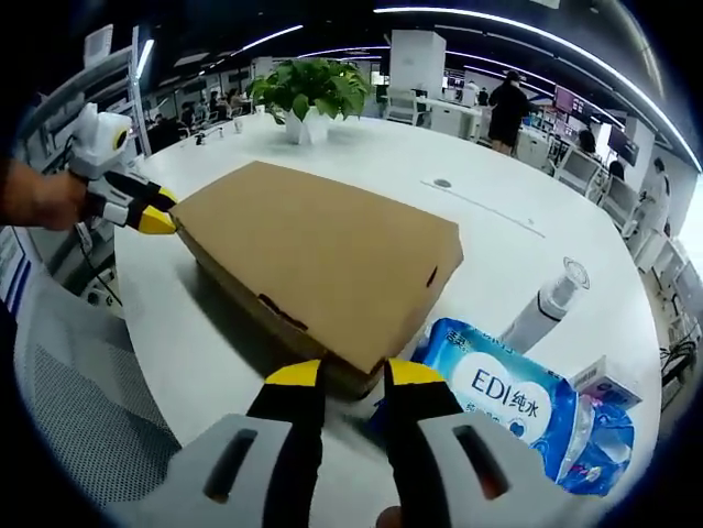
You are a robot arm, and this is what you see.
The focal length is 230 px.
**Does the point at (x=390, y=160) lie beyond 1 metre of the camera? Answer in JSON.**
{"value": false}

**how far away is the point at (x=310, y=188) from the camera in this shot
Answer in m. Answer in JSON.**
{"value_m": 0.23}

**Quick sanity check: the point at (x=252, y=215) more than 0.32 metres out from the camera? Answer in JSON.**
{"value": false}

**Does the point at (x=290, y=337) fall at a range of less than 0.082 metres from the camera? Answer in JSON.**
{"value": false}

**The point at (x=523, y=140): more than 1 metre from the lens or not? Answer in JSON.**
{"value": true}

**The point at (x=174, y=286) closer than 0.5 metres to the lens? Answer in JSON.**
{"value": true}

